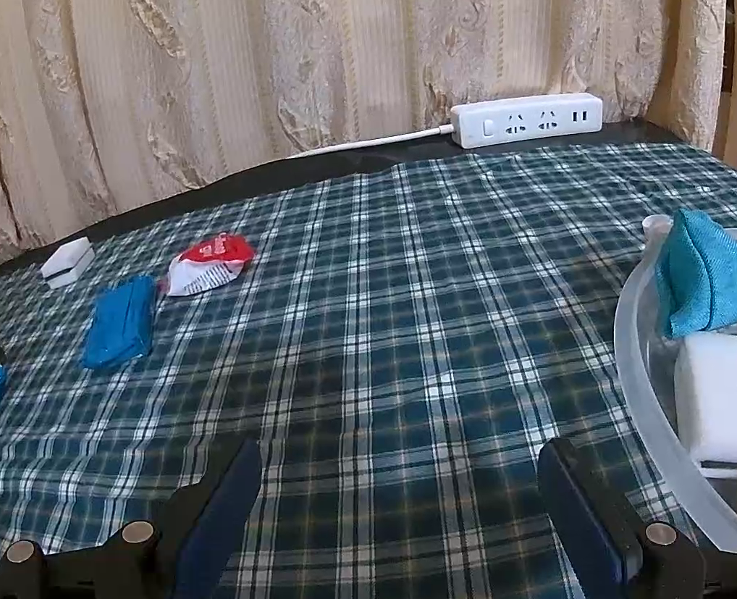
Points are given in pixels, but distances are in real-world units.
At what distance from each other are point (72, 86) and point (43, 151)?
0.353 ft

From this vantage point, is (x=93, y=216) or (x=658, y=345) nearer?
(x=658, y=345)

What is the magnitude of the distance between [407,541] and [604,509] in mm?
88

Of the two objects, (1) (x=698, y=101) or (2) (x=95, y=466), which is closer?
(2) (x=95, y=466)

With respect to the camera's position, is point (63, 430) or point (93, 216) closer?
point (63, 430)

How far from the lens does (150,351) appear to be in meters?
0.265

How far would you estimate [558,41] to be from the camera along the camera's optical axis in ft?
1.353

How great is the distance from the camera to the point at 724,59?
0.379 m

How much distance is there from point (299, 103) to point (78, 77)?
27.8 cm

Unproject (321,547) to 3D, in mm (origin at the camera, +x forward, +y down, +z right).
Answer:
(144, 89, -18)

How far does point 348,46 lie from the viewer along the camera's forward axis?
1.393ft

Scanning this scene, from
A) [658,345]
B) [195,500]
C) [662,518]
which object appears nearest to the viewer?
[195,500]

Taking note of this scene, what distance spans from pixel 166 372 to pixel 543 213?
278mm

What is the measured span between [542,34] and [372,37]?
19.1 centimetres

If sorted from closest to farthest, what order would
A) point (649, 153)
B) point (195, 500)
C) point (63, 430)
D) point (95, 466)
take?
point (195, 500) < point (95, 466) < point (63, 430) < point (649, 153)

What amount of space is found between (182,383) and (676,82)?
0.590 metres

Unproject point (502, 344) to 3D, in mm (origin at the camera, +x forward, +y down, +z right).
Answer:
(210, 22, 65)

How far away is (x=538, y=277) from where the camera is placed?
248 mm

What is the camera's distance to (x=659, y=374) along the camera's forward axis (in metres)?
0.156

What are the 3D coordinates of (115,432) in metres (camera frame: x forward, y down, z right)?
(0.210, 0.071, -0.141)

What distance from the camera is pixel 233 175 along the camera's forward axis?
1.659 feet

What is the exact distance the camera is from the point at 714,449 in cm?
11.2

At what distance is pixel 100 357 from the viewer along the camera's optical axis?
24.6 centimetres
